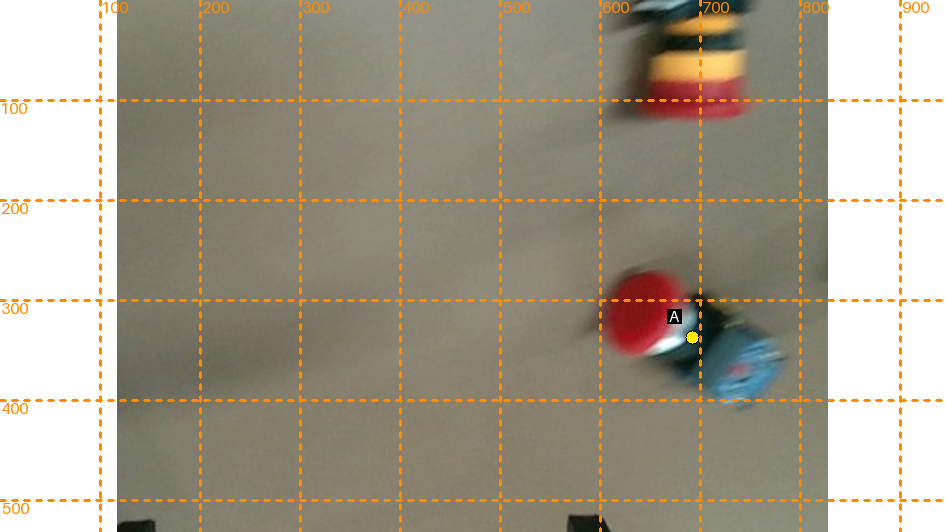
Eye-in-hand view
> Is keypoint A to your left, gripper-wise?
No
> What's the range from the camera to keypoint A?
29.8 cm
